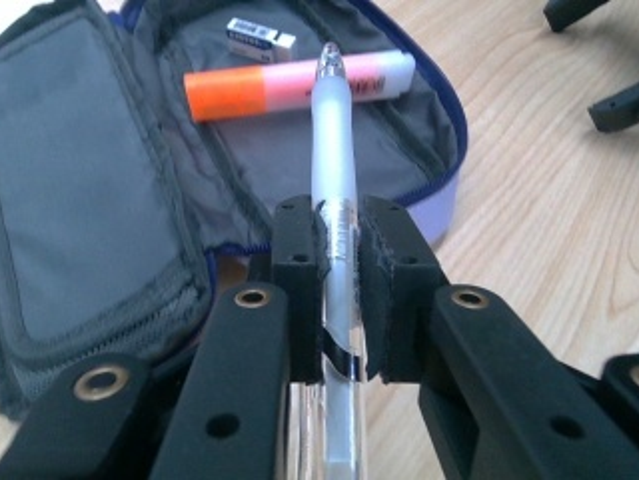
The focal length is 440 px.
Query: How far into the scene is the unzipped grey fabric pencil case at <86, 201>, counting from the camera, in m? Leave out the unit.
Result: 0.191
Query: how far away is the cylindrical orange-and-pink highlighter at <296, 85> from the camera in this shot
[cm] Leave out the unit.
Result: 22.3
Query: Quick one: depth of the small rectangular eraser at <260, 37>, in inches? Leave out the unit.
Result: 10.0
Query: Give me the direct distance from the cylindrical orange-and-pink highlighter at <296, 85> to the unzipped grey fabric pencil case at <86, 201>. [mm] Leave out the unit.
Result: 116
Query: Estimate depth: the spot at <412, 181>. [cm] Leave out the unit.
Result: 22.2
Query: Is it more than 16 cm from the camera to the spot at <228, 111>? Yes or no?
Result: Yes.
